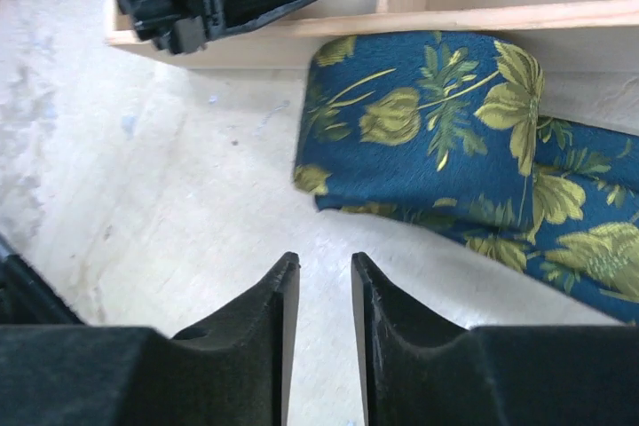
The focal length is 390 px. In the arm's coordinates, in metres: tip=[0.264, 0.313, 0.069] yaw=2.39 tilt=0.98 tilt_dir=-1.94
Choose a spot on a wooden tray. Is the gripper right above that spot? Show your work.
Wooden tray: at (627, 35)
Spot straight below the gripper: (379, 247)
Error right in the picture ≈ 0.096 m
Error up in the picture ≈ 0.068 m
Picture right, in the arm's axes = (cos(yaw), sin(yaw)) = (cos(2.39), sin(2.39)) = (-0.731, 0.683)
Picture up, in the arm's axes = (-sin(yaw), cos(yaw)) = (-0.683, -0.731)
Move = error right × picture right + error up × picture up = 0.096 × (-0.731, 0.683) + 0.068 × (-0.683, -0.731) = (-0.117, 0.016) m
Goal = tip + move = (0.264, 0.313) + (-0.117, 0.016) = (0.147, 0.329) m
Length of the move = √((-0.117)² + 0.016²) = 0.118 m
Lined up (within 0.02 m)? 0.118 ≥ 0.02, so no
